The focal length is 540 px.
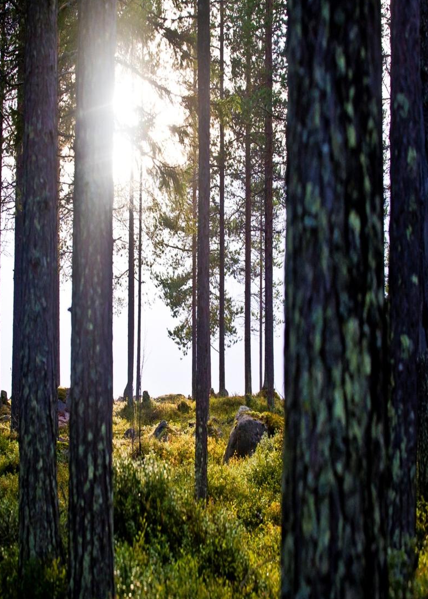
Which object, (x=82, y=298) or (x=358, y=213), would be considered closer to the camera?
(x=358, y=213)

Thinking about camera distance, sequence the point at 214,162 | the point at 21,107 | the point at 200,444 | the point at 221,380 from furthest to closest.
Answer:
1. the point at 221,380
2. the point at 214,162
3. the point at 21,107
4. the point at 200,444

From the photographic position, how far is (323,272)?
2544 millimetres

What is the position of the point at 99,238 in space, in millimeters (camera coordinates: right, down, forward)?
(-1034, -553, 4852)

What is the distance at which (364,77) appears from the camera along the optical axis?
2.55 metres

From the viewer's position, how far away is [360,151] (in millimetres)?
2553

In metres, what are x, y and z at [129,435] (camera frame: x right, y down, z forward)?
(-2.49, 3.95, 15.94)

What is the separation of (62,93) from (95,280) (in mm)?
6709

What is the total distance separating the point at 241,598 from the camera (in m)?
5.21

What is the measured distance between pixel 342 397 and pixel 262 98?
16.2 metres

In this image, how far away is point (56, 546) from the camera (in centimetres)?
601

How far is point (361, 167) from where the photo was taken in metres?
2.56

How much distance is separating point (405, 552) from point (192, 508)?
2.99 meters

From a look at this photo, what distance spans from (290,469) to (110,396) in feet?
8.61

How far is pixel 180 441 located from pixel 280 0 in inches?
554

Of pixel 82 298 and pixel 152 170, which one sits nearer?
pixel 82 298

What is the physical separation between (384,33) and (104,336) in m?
10.9

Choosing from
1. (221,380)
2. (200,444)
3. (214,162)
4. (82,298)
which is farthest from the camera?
(221,380)

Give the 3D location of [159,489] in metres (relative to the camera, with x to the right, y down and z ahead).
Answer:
(-0.73, 2.54, 7.34)

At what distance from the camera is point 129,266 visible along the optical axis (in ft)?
74.2

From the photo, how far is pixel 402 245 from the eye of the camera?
5.75m

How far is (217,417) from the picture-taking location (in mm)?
18071

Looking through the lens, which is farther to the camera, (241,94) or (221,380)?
(221,380)
